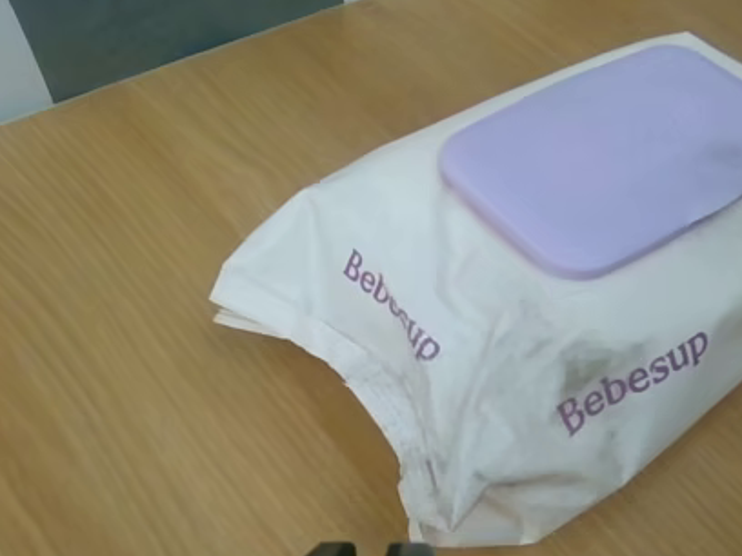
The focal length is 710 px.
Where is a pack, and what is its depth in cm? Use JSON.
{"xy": [582, 342], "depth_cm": 18.2}
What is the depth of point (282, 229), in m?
0.216
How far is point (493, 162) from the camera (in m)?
0.204
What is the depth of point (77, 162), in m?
0.296
